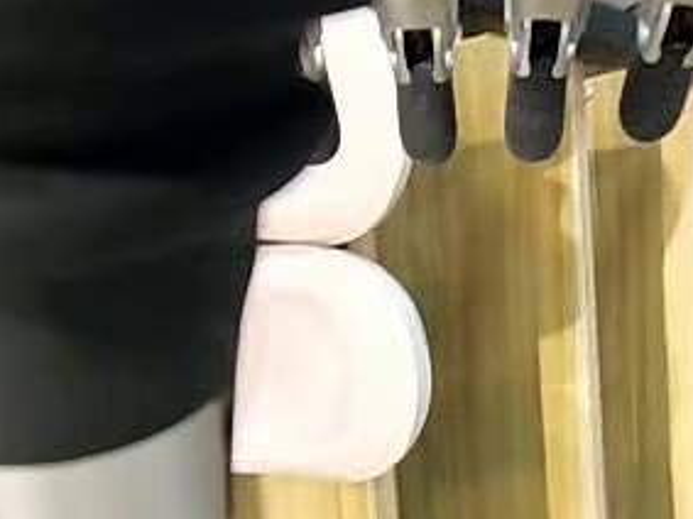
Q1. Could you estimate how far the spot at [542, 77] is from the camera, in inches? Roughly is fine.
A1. About 6 inches from the camera.

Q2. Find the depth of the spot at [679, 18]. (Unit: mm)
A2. It's 142 millimetres away.

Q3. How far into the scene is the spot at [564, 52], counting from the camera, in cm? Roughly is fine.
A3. Approximately 15 centimetres.

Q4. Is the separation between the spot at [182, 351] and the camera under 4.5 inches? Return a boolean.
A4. true

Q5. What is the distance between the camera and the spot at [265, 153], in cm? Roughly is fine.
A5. Roughly 6 centimetres from the viewpoint.

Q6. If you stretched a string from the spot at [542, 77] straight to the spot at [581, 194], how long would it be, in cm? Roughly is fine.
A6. Straight line: 27 centimetres.

